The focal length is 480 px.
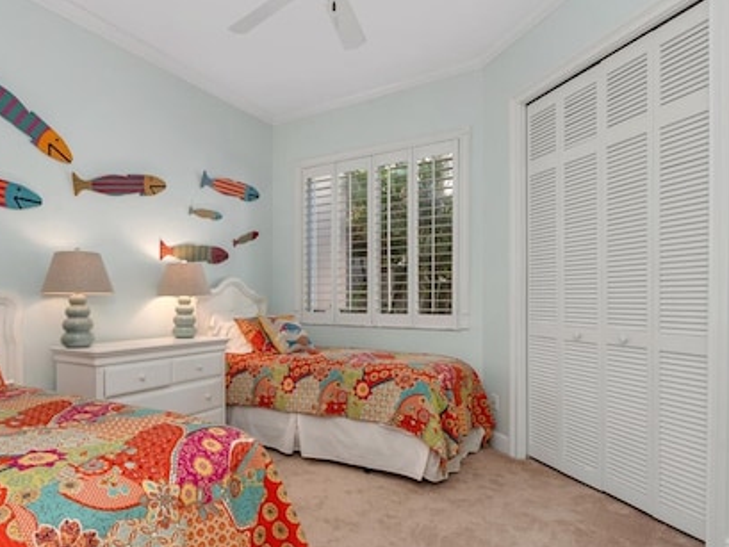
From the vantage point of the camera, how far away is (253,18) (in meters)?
2.33

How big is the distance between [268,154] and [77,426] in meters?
3.71

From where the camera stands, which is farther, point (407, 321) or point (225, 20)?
point (407, 321)

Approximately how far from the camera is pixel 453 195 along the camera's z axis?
12.9ft

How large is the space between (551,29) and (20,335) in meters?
3.56

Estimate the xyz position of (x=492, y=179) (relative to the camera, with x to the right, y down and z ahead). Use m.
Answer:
(0.87, -0.66, 3.71)

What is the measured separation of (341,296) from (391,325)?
0.55 m

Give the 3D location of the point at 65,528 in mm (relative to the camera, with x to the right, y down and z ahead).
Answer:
(-633, 539, 897)

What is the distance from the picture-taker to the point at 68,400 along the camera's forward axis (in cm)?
173

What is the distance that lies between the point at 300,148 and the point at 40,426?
3.68 m

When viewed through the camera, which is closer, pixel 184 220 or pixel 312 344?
pixel 184 220

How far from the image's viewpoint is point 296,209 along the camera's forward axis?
457 cm

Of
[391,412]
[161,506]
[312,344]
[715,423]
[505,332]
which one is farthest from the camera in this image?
[312,344]

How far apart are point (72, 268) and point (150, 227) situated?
95cm

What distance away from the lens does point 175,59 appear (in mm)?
3466

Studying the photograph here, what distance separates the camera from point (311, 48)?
3.47 m

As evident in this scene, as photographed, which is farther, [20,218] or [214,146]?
[214,146]

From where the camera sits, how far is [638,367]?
8.73 ft

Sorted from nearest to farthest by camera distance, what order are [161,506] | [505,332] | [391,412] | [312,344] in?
[161,506] < [391,412] < [505,332] < [312,344]

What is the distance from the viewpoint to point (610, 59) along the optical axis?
9.57 feet

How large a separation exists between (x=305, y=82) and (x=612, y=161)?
7.68 feet

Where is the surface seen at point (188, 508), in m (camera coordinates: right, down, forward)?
(-0.47, 0.62, 1.18)

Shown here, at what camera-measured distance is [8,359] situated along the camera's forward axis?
2264 mm
